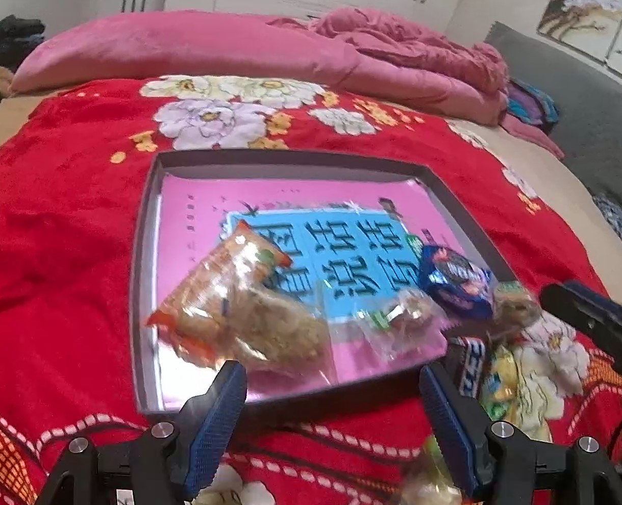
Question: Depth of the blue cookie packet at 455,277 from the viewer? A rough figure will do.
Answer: 9 inches

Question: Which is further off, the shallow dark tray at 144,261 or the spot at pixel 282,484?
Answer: the shallow dark tray at 144,261

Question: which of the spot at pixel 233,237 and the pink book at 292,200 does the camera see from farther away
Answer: the pink book at 292,200

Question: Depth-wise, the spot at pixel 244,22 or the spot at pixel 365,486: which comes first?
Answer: the spot at pixel 365,486

